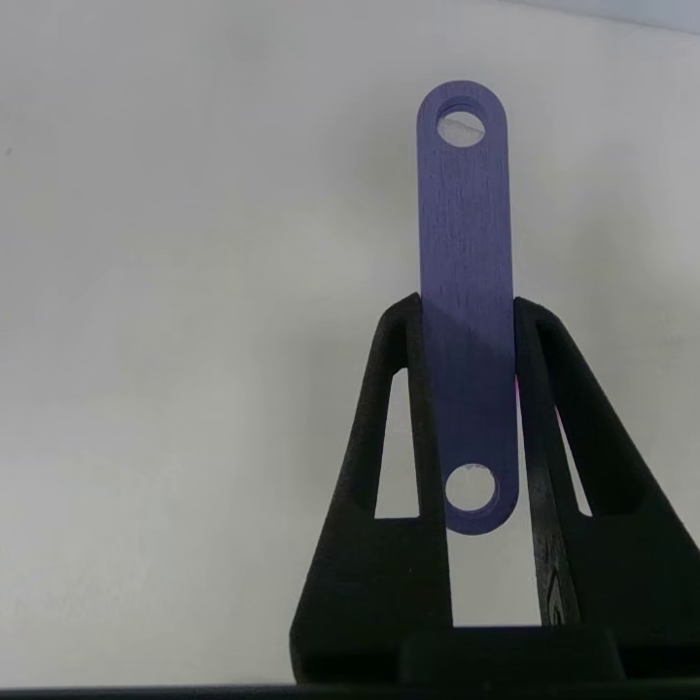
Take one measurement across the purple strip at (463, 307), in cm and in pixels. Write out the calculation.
Real size ≈ 1.7 cm
Edge pixels: (423, 309), (511, 305)
Apparent size = √((511 - 423)² + (309 - 305)²) = 88 px
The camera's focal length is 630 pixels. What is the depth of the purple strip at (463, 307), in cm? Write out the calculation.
Distance from the camera = focal length × real size / apparent size = 630 × 1.7 / 88 = 12.2 cm
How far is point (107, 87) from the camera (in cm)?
20.6
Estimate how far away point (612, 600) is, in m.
0.069
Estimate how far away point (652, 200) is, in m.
0.205
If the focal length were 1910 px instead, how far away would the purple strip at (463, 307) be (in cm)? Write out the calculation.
Distance from the camera = focal length × real size / apparent size = 1910 × 1.7 / 88 = 36.9 cm
